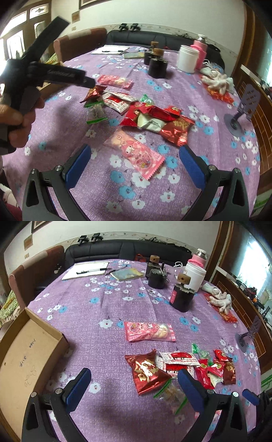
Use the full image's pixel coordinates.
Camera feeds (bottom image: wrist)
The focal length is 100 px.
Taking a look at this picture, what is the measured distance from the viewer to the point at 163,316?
23.0 cm

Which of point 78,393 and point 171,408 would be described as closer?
point 78,393

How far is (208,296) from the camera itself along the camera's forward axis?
0.33m

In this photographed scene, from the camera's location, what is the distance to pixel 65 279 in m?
0.31

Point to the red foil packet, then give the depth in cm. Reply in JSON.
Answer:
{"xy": [146, 372], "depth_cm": 13.7}

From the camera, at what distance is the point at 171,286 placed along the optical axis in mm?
327

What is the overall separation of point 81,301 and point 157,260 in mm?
297

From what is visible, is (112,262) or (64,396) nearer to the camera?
(64,396)

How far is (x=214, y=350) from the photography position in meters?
0.20

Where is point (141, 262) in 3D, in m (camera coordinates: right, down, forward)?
(0.072, -0.766, 0.841)

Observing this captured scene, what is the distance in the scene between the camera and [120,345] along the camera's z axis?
7.16 inches

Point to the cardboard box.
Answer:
(25, 362)

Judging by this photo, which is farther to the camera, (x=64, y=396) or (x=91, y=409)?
(x=91, y=409)

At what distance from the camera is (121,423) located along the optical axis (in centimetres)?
11.1

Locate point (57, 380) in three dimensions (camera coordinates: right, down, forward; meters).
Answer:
(-0.128, 0.070, 0.129)

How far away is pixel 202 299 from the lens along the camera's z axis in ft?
1.05

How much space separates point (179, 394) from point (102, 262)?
59.0 cm

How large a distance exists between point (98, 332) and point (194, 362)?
18.0 cm

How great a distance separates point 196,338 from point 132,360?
0.517 feet
